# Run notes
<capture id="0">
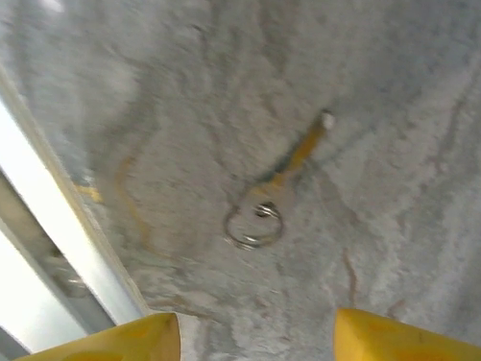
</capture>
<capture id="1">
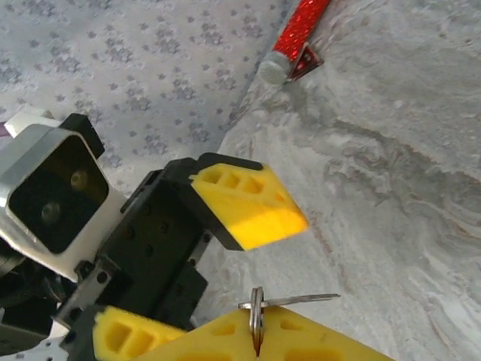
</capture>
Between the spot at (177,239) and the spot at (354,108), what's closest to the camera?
Going with the spot at (177,239).

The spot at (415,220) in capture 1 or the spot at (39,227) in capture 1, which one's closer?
Closer: the spot at (39,227) in capture 1

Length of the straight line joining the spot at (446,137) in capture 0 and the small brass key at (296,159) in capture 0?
Around 40 mm, point to point.

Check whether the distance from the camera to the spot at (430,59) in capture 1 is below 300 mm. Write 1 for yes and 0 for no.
0

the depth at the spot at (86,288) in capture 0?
About 109 mm.

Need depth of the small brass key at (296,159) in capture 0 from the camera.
92 mm, roughly.

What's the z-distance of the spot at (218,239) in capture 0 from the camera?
That's 103 mm.

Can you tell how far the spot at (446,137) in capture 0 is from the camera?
Close to 95 mm.

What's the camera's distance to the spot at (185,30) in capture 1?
Close to 687 mm.

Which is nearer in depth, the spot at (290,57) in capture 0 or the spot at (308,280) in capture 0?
The spot at (290,57) in capture 0 is closer to the camera.

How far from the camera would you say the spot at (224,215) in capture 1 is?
205 mm from the camera.

